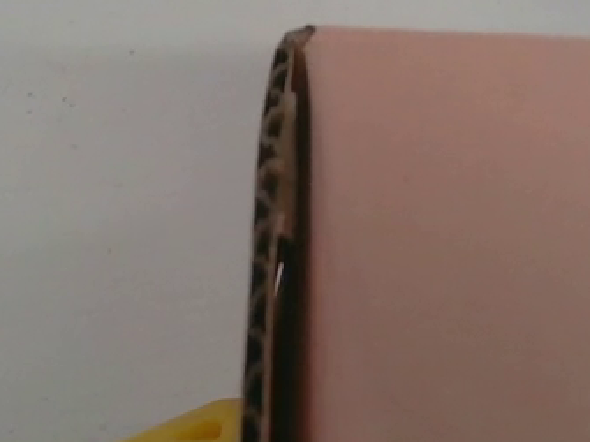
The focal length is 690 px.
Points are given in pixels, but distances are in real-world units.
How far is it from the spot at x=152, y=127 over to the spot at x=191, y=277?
Roughly 4.9cm in a straight line.

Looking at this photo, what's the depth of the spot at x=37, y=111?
About 19.8cm.

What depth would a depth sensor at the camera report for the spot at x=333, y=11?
Roughly 24.5cm.

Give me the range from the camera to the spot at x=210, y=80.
It's 21.8cm away.

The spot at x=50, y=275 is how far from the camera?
About 17.8cm from the camera.

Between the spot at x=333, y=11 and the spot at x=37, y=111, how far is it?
11.0cm

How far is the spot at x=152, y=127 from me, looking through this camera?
It's 20.5cm away.

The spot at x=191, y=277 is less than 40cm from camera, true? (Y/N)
Y

